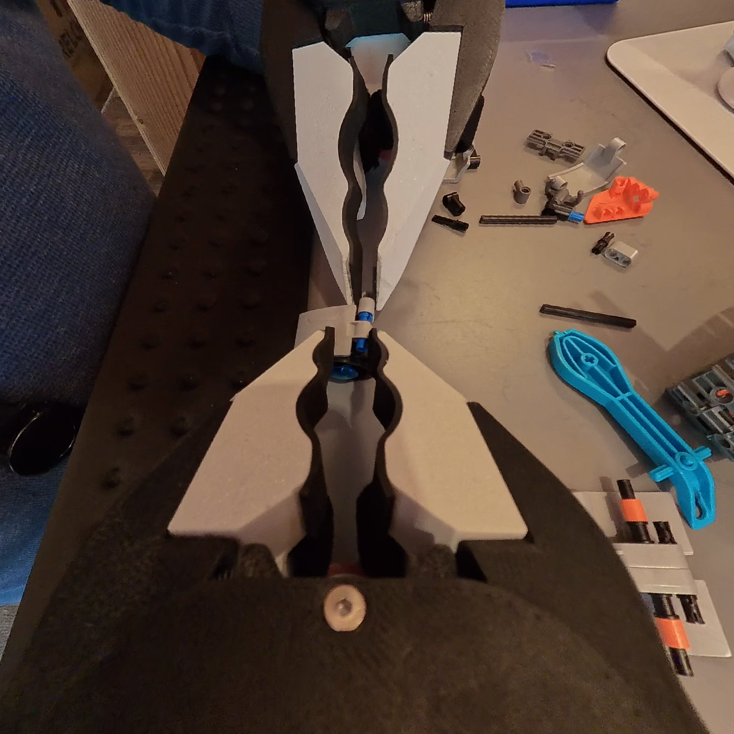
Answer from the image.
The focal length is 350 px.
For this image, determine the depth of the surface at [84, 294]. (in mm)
162 mm.

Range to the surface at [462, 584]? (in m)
0.053 m.

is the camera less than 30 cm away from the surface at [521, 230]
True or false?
True.

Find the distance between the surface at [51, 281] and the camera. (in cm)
14.7 cm.

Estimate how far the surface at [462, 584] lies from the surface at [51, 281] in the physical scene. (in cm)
19.2 cm.

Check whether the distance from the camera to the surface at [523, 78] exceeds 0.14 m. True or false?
True.

